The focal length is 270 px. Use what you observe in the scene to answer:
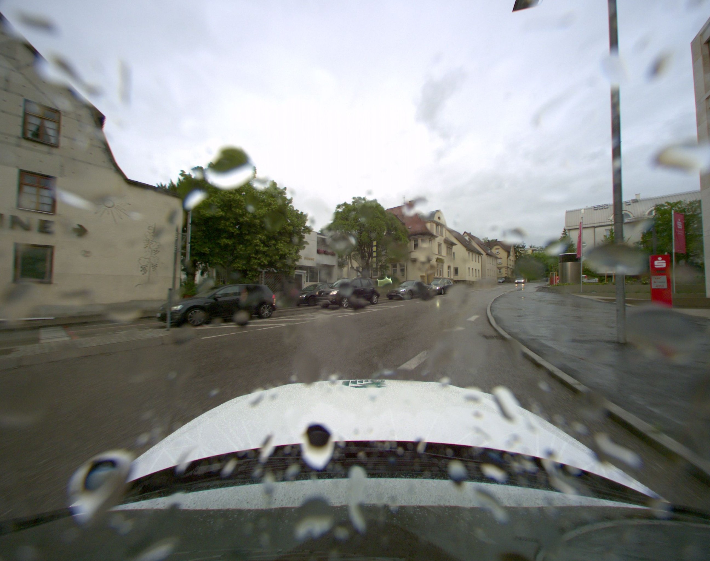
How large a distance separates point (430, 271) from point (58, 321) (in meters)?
37.1

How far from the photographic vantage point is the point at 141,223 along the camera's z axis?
14032 millimetres

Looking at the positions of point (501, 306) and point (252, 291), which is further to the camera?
point (501, 306)

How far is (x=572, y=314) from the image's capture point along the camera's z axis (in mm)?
9050

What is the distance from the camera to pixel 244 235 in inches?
722

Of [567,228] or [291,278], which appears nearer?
[291,278]

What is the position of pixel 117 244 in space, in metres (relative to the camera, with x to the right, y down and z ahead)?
(-12.13, -1.69, 13.28)

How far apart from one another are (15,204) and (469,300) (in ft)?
72.7

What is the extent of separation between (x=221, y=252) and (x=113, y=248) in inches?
221

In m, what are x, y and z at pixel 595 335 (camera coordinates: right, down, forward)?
(5.45, 1.29, 6.15)

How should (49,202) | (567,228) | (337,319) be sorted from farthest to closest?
(567,228) > (49,202) > (337,319)

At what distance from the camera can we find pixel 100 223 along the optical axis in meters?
12.9

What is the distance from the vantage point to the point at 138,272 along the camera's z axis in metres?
13.9

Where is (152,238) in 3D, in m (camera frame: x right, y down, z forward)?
(-11.20, -2.17, 14.37)

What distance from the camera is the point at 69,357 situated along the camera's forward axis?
16.4ft

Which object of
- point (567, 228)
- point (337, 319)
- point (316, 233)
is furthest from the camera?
point (567, 228)

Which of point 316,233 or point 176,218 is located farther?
point 316,233

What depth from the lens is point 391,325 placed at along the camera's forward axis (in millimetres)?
8488

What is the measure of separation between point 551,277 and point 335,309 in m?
36.0

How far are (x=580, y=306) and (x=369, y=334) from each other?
10.2 m

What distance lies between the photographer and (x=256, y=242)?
18356mm

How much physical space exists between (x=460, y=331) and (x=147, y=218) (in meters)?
16.4

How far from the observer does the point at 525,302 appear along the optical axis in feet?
45.3
